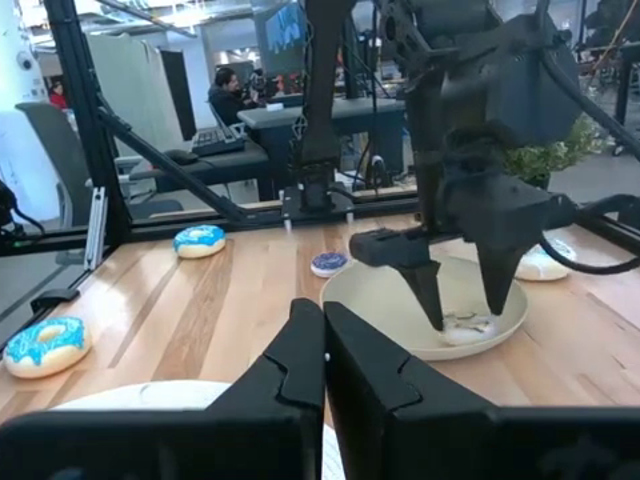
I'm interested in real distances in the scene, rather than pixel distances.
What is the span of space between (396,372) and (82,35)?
0.79 m

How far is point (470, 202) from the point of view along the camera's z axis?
331 mm

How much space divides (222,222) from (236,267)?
0.556ft

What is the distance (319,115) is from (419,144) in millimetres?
335

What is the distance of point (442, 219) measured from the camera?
1.160 ft

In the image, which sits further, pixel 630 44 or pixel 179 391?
pixel 630 44

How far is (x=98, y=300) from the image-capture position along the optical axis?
55.0 cm

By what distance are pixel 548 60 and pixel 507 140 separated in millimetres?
49

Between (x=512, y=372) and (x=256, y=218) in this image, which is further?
(x=256, y=218)

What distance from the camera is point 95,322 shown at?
49.6 centimetres

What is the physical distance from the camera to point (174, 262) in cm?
65.4

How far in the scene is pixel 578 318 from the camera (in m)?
0.43

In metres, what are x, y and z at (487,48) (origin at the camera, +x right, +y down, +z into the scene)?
(0.105, -0.121, 0.285)

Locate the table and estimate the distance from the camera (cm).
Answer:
[239, 300], 51.8 cm

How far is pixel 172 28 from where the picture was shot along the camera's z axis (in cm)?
362.6

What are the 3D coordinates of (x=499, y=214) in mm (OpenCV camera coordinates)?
(120, -17, 304)

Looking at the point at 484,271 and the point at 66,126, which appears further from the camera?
the point at 66,126

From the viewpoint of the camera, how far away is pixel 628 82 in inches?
161.55
